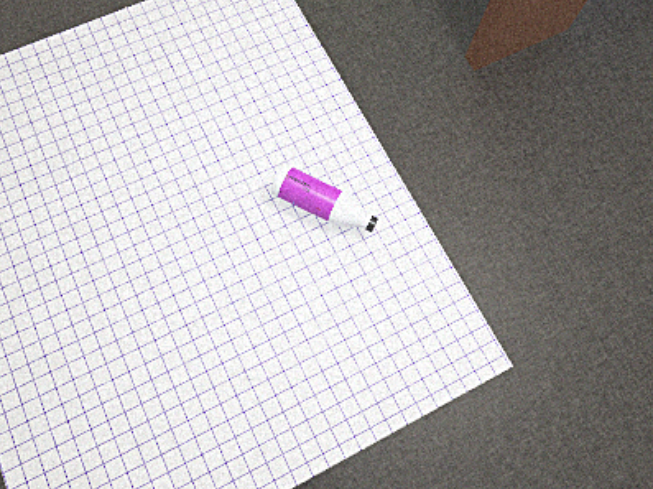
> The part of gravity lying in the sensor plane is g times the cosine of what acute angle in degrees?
Approximately 73°
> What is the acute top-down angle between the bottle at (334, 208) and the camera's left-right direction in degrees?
Approximately 27°
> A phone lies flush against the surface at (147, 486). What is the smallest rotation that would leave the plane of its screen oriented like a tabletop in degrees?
Approximately 0°
